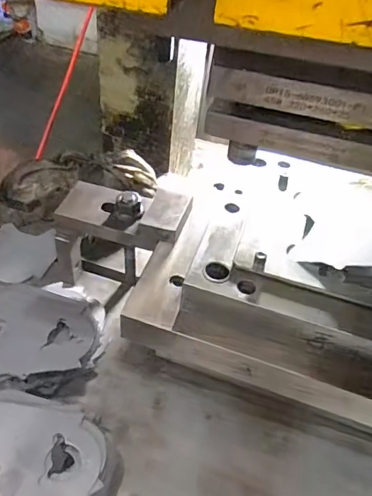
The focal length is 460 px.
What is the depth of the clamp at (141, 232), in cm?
64.5
